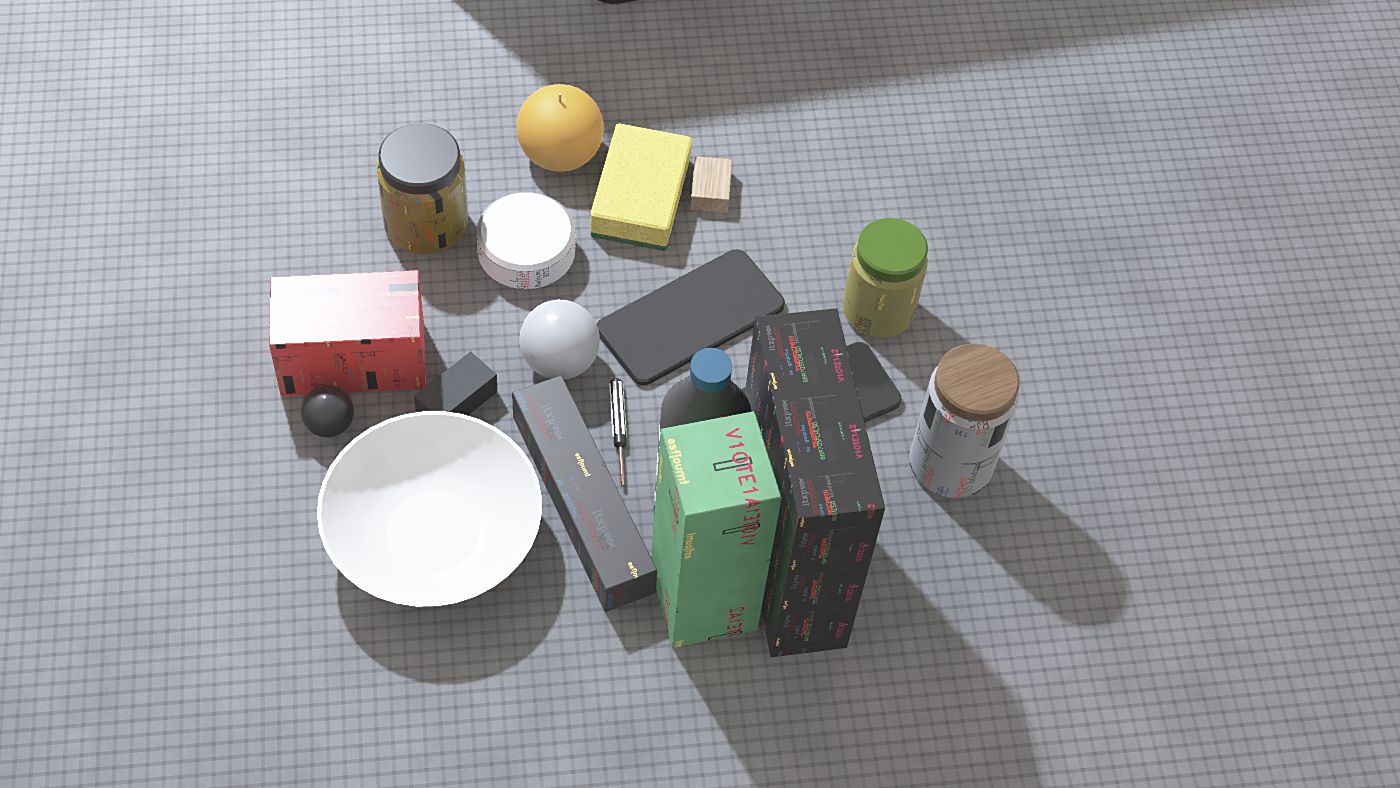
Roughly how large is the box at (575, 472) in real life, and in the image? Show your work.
Actual size ≈ 20.0 cm
Opposite edges: (534, 385), (635, 600)
Apparent size = √((635 - 534)² + (600 - 385)²) = 238 px
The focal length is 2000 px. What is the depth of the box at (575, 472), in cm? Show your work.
Depth = focal length × actual size / apparent size = 2000 × 20.0 / 238 = 168.1 cm
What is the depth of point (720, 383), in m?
1.439
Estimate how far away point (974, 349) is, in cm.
156.2
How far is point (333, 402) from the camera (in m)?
1.612
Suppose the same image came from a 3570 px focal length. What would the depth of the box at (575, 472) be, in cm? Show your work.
Depth = focal length × actual size / apparent size = 3570 × 20.0 / 238 = 300.0 cm
